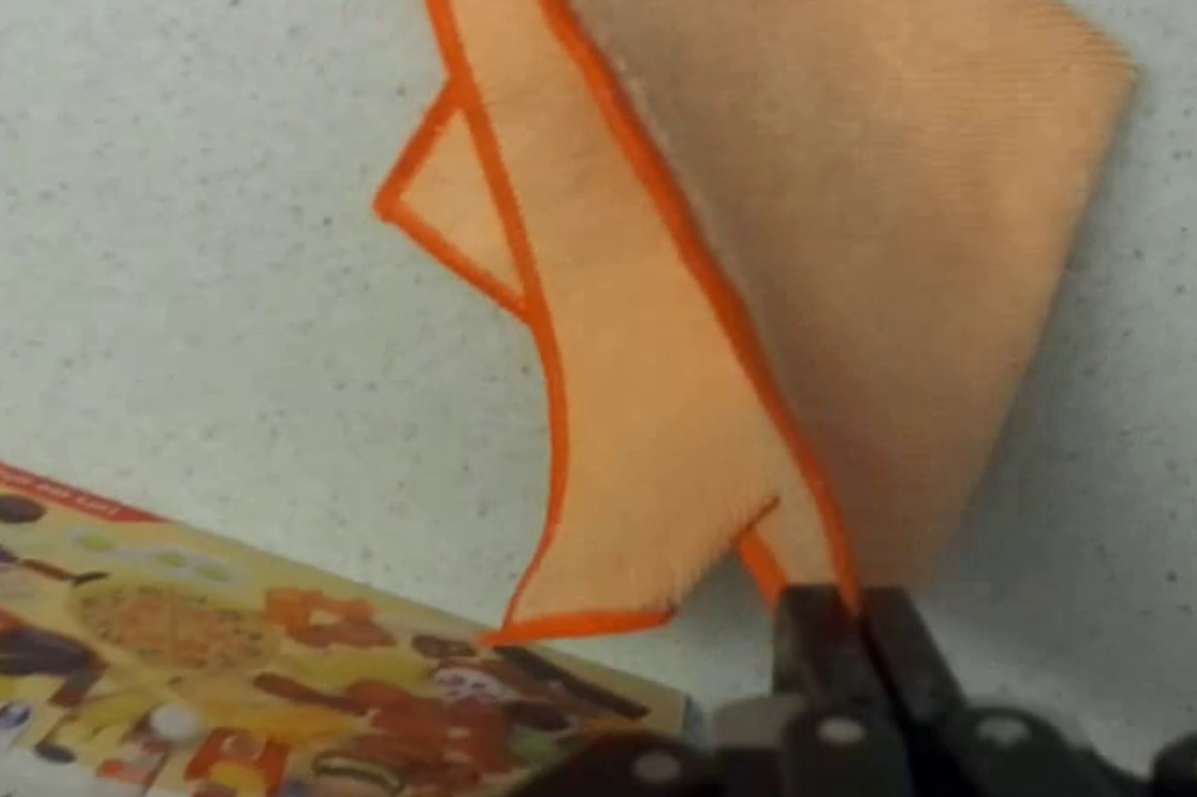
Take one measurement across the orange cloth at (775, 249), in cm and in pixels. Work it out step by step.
True size ≈ 14.6 cm
Endpoints: (427, 249), (1065, 249)
Size in the image = 1065 − 427 = 638 px
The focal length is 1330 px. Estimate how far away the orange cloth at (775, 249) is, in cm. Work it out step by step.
Distance from the camera = focal length × true size / size in the image = 1330 × 14.6 / 638 = 30.4 cm
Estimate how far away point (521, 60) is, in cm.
25.8
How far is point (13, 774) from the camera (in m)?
0.28
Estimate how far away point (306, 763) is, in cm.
31.1
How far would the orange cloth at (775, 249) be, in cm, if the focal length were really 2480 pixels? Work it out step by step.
Distance from the camera = focal length × true size / size in the image = 2480 × 14.6 / 638 = 56.8 cm
